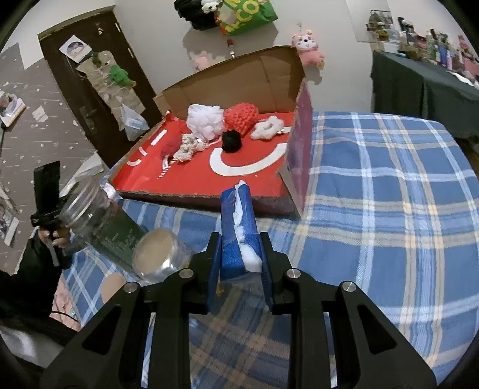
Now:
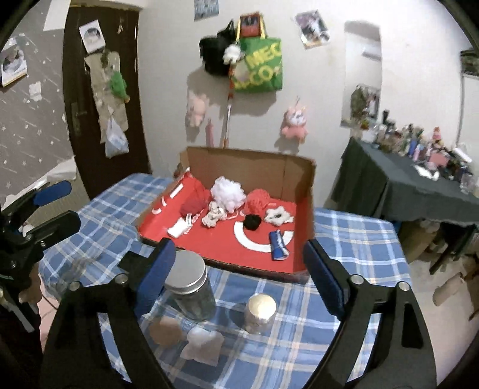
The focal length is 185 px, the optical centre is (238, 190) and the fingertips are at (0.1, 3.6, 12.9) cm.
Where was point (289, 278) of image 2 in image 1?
[267, 210]
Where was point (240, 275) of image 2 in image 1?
[196, 212]
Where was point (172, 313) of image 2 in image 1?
[121, 269]
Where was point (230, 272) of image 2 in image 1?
[185, 209]
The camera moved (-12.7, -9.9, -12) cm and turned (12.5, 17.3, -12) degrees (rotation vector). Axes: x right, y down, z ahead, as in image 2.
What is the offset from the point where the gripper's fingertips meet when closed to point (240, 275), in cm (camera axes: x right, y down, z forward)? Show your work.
Match in image 1: (196, 212)
Lens distortion: small
Corrected for the turn = (196, 212) rotated by (-12.5, -17.3, 12) degrees = (118, 243)
Disparity in x = 118 − 240 = -122 px
Pixels from centre = 118 − 238 = -120 px
Depth = (focal length × move right − pixels from centre × move ahead) ÷ disparity = (185 × (-12.7) − (-120) × (-12)) ÷ (-122) = (-2349.5 − 1440) ÷ (-122) = -3789.5 ÷ (-122) = 31.1 cm
Right of the camera ≈ 0.4 cm
Down from the camera ≈ 15.4 cm
From the fingertips = (right, down, depth) − fingertips = (0.4, 15.4, 31.1) − (0.1, 3.6, 12.9) = (0.3, 11.8, 18.2) cm
Between the fingers? no
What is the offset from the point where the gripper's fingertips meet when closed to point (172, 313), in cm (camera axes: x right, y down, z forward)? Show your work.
Match in image 1: (121, 269)
Lens distortion: too large to triangulate
Depth ≈ 24.4 cm
Right of the camera ≈ -10.9 cm
Down from the camera ≈ 20.5 cm
From the fingertips = (right, down, depth) − fingertips = (-10.9, 20.5, 24.4) − (0.1, 3.6, 12.9) = (-11.0, 16.9, 11.5) cm
Between the fingers? no
